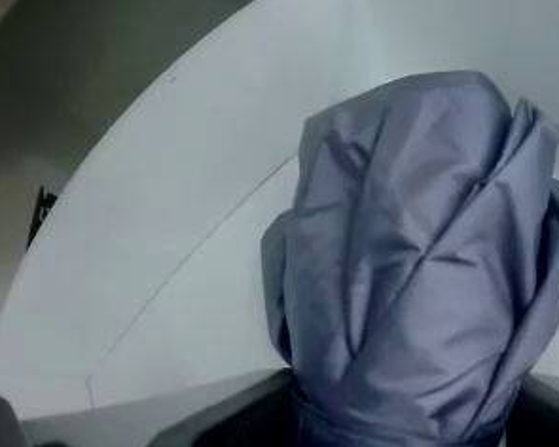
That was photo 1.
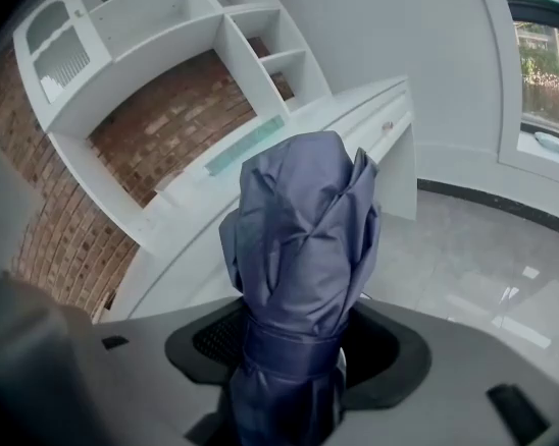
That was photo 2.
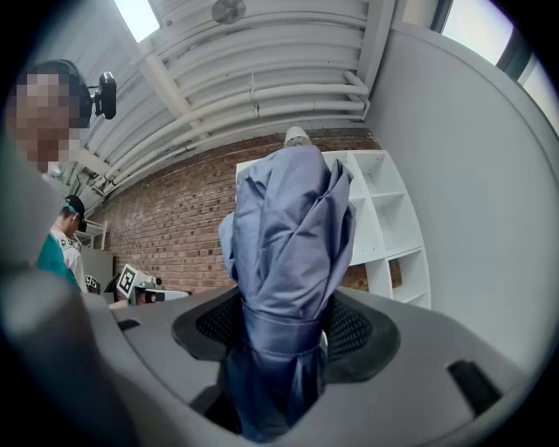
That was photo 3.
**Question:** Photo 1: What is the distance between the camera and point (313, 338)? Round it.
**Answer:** 0.07 m

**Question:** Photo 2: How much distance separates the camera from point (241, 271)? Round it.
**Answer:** 0.09 m

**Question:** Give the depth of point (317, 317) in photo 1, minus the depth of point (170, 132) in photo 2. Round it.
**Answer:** -0.51 m

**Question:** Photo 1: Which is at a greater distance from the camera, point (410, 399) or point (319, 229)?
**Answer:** Point (319, 229)

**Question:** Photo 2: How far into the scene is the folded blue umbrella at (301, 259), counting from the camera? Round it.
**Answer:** 0.07 m

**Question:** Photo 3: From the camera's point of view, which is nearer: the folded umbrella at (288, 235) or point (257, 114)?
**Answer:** The folded umbrella at (288, 235)

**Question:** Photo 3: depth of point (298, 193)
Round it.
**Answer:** 0.07 m

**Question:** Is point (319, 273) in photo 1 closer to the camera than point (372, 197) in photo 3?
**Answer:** Yes

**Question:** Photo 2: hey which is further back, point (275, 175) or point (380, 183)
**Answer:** Point (380, 183)

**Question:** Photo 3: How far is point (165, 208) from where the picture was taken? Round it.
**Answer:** 1.10 m

